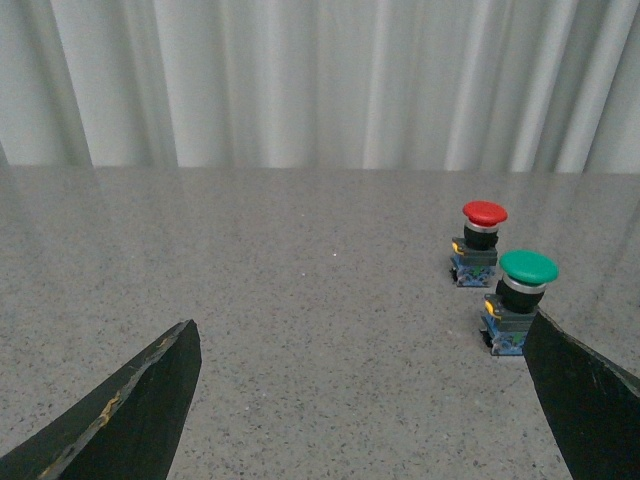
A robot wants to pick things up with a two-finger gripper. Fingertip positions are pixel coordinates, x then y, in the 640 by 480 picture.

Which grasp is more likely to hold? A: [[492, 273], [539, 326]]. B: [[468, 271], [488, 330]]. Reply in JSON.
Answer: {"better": "A", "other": "slips"}

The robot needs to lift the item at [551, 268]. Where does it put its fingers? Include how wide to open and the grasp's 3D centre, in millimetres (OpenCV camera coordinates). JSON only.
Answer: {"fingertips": [[477, 285], [564, 311]], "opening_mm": 59, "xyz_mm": [145, 38, 289]}

